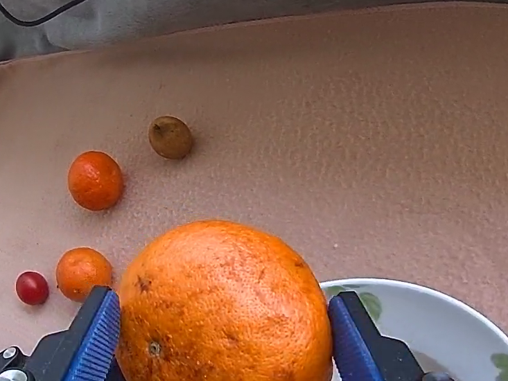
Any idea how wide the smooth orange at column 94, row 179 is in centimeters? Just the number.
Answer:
3.9
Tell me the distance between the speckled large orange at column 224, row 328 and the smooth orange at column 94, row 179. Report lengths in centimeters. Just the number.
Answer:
19.8
